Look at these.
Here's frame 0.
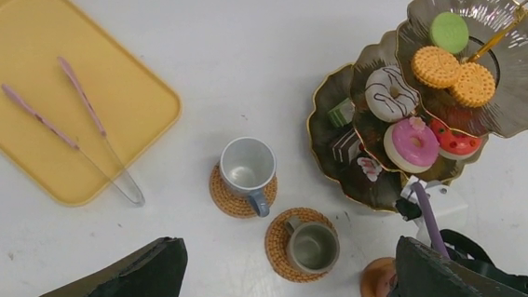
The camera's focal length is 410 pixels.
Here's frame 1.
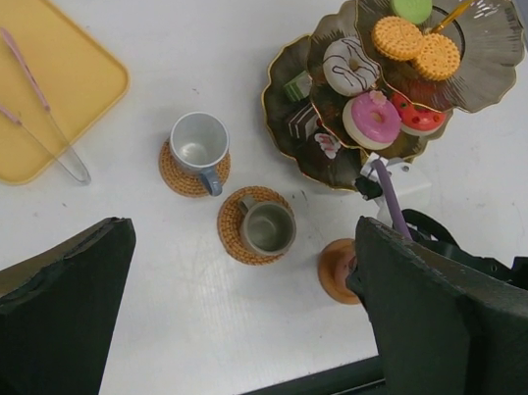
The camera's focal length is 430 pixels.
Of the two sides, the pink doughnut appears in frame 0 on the right.
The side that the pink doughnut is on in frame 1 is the right.
